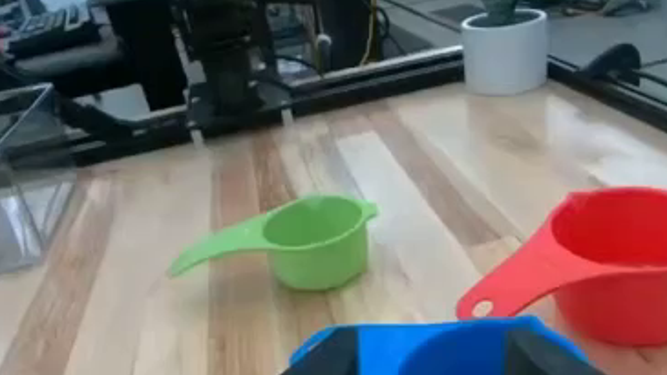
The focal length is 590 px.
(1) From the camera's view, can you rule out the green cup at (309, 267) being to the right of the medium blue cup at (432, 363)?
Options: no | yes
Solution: yes
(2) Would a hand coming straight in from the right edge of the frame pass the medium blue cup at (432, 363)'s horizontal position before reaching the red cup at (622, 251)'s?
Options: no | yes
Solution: no
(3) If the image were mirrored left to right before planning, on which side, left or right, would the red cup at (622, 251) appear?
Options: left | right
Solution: left
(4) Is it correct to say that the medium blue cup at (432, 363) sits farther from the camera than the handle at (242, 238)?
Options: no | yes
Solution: no
